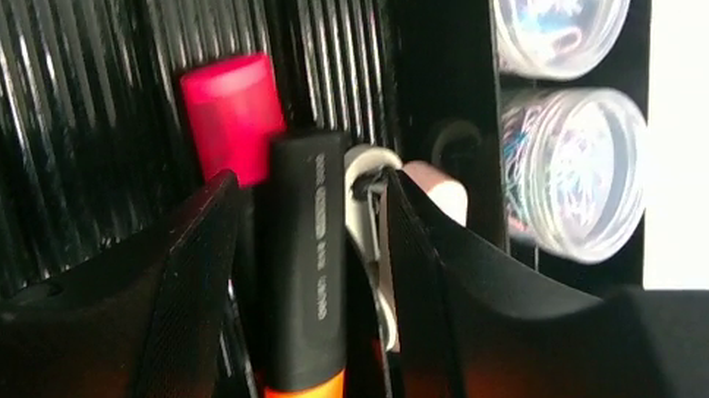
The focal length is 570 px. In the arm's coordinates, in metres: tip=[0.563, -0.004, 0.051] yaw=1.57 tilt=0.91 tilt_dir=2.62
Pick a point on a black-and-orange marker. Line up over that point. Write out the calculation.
Black-and-orange marker: pixel (303, 275)
Spot straight below the gripper: (289, 206)
Gap right in the picture ≈ 0.004 m
Gap up in the picture ≈ -0.020 m
Picture right, in the arm's axes = (cos(yaw), sin(yaw)) = (cos(1.57), sin(1.57)) = (0.001, 1.000)
Picture up, in the arm's axes = (-sin(yaw), cos(yaw)) = (-1.000, 0.001)
Move = gap right × picture right + gap up × picture up = 0.004 × (0.001, 1.000) + (-0.020) × (-1.000, 0.001) = (0.020, 0.004) m
Target = tip + move = (0.563, -0.004) + (0.020, 0.004) = (0.583, 0.000) m
Distance to move = √(0.020² + 0.004²) = 0.02040 m
Lined up to begin with (within 0.02 m)? 0.02040 ≥ 0.02, so no
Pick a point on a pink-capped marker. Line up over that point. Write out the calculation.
Pink-capped marker: pixel (229, 114)
Spot straight below the gripper: (289, 206)
Gap right in the picture ≈ -0.013 m
Gap up in the picture ≈ 0.025 m
Picture right, in the arm's axes = (cos(yaw), sin(yaw)) = (cos(1.57), sin(1.57)) = (0.001, 1.000)
Picture up, in the arm's axes = (-sin(yaw), cos(yaw)) = (-1.000, 0.001)
Move = gap right × picture right + gap up × picture up = -0.013 × (0.001, 1.000) + 0.025 × (-1.000, 0.001) = (-0.025, -0.013) m
Target = tip + move = (0.563, -0.004) + (-0.025, -0.013) = (0.538, -0.017) m
Distance to move = √((-0.025)² + (-0.013)²) = 0.028 m
Lined up to begin with (within 0.02 m)? 0.028 ≥ 0.02, so no
